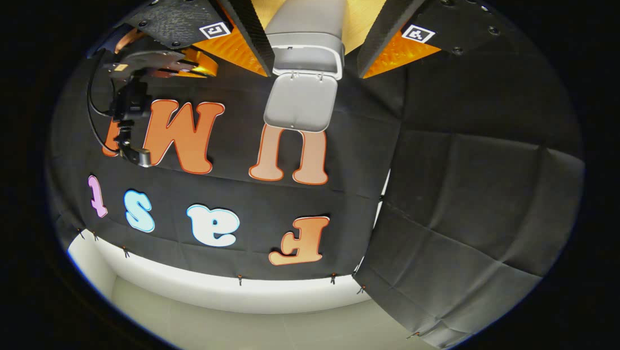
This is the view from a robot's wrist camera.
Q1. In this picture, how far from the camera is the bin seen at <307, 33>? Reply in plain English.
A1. About 0.282 m from the camera.

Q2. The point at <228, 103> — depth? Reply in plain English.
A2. I'd estimate 0.632 m.

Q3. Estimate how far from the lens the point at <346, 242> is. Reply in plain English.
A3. Estimated at 0.960 m.

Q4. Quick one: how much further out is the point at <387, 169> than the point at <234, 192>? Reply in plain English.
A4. 0.140 m.

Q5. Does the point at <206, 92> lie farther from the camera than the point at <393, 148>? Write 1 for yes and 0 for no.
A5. 0

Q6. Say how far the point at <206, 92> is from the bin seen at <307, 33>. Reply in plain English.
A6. Best guess: 0.533 m.

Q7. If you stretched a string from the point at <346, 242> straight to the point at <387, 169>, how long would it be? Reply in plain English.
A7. 0.515 m

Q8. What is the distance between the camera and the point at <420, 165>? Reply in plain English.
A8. It's roughly 0.674 m from the lens.

